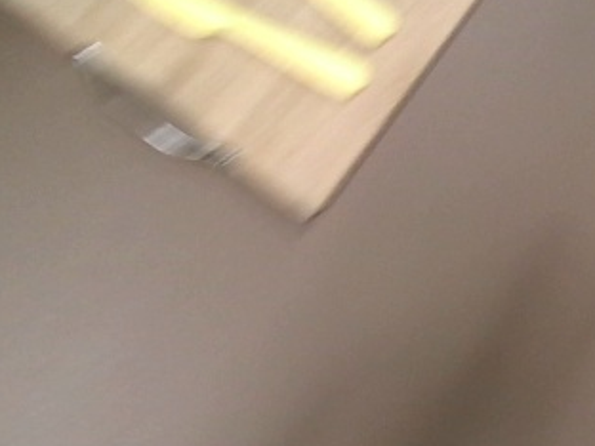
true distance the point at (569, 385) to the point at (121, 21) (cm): 39
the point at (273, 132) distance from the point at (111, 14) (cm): 12
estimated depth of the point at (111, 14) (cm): 50
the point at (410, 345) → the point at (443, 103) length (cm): 18
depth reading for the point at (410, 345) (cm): 49
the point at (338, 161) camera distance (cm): 51
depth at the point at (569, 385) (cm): 50
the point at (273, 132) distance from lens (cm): 50
